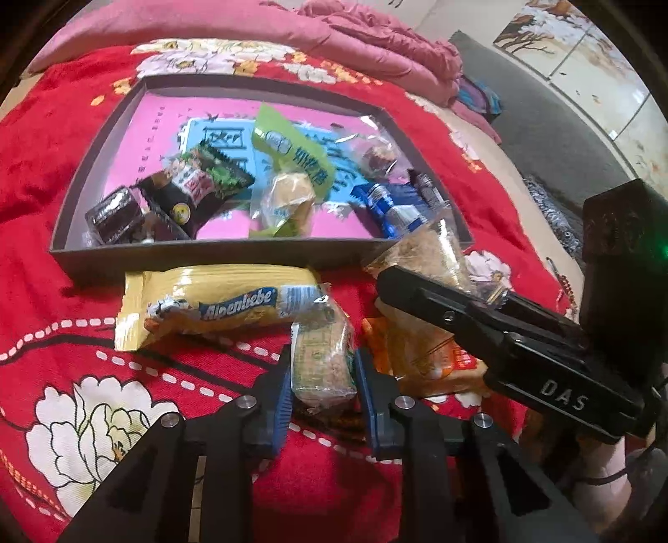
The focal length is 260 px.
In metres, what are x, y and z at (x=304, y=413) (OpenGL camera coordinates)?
(-0.014, -0.069, -0.111)

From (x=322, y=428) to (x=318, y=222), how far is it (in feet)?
0.428

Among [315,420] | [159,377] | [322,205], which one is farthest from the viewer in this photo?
[322,205]

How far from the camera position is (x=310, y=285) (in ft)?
0.410

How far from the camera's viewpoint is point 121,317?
2.92 inches

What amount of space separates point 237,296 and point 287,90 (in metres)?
0.264

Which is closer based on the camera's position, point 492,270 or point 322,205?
point 322,205

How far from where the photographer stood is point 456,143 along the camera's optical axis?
1.435ft

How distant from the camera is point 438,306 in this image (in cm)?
10.2

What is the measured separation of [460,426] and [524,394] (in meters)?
0.023

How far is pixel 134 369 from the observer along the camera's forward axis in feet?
0.283

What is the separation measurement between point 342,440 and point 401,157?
28.8 centimetres

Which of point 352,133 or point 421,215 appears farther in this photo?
point 352,133

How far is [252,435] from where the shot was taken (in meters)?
0.063

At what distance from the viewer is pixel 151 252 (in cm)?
9.3

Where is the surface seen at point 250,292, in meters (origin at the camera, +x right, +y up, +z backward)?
(-0.034, -0.008, -0.103)

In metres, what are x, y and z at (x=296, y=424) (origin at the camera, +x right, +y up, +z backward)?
(-0.018, -0.073, -0.108)

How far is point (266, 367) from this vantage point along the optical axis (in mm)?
116

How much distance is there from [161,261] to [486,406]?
0.230 metres

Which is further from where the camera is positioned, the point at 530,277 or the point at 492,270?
the point at 530,277

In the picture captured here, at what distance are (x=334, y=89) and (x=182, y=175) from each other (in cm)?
29.4

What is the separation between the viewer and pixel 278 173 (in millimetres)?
144

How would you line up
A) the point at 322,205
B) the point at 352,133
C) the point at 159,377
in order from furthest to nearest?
the point at 352,133 > the point at 322,205 > the point at 159,377
